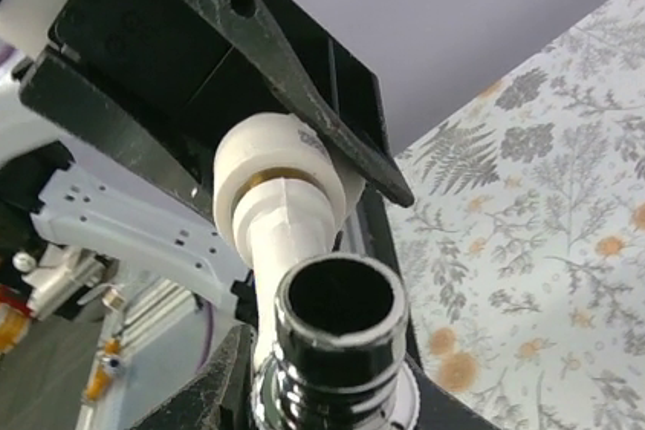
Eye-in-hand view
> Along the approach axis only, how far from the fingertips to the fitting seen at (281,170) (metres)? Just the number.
0.043
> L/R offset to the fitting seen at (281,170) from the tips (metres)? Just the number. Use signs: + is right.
-0.008
